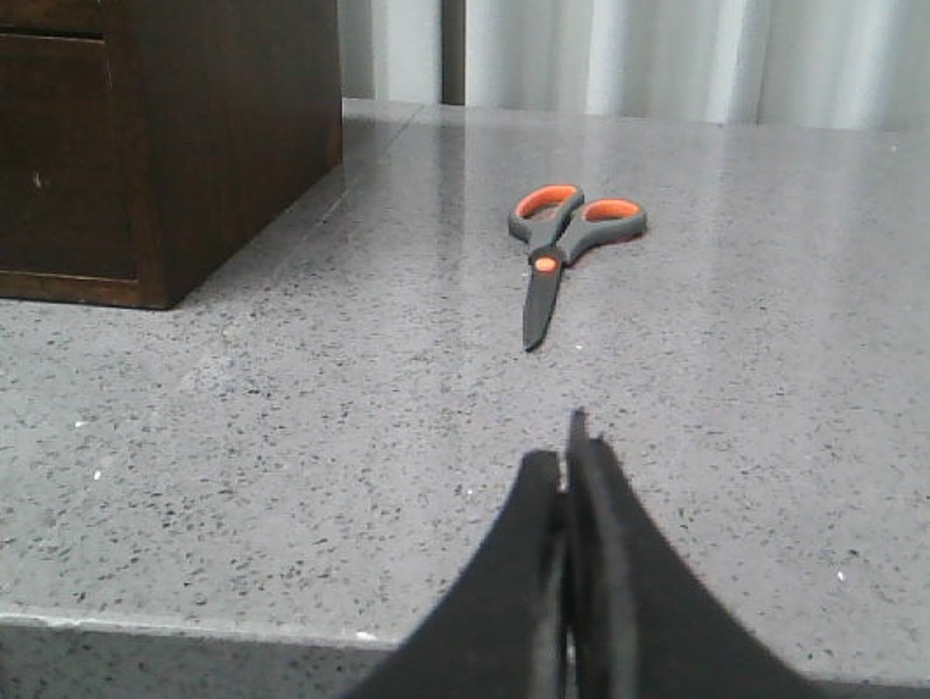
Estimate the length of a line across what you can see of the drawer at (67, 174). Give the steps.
Actual size ≈ 9.8 cm
Endpoints: (67, 39), (67, 273)
Size in pixels = 273 − 39 = 234 px
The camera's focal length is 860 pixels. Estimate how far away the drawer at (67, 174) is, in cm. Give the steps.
Depth = focal length × actual size / size in pixels = 860 × 9.8 / 234 = 36.0 cm
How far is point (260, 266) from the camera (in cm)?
42.5
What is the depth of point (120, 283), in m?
0.367
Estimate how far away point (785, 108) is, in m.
0.799
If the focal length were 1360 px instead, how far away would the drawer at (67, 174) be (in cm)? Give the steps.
Depth = focal length × actual size / size in pixels = 1360 × 9.8 / 234 = 57.0 cm
